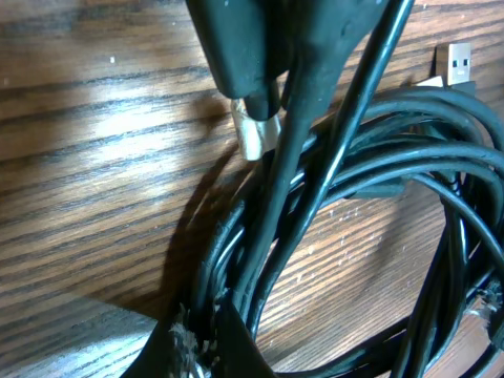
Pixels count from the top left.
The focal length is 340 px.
How far away from the viewer does the small connector at (454, 53) sit? Use mm.

113mm

On which side, left or right, of the fingers is the small connector at (454, 53)?

right

